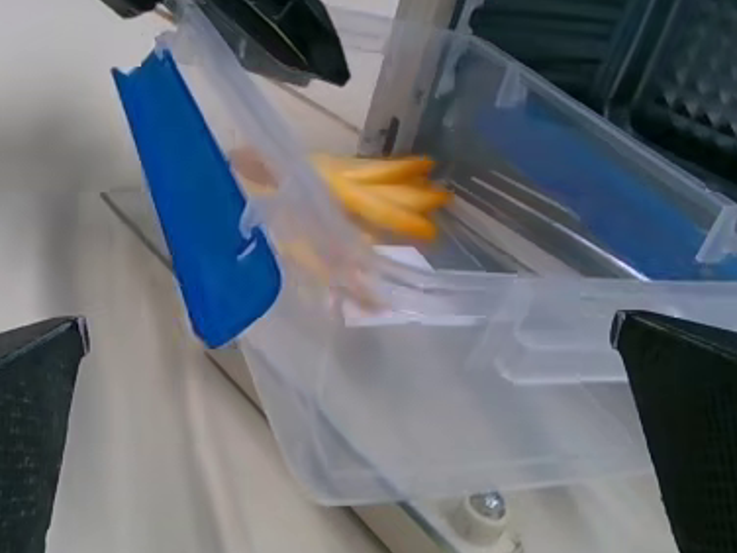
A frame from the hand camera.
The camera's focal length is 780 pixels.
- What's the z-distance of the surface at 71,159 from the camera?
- 35.9 centimeters.
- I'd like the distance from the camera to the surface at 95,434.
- I'd say 22.1 centimeters.
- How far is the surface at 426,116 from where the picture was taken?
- Maybe 37.5 centimeters.
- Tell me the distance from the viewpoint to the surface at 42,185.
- Its depth is about 33.2 centimeters.
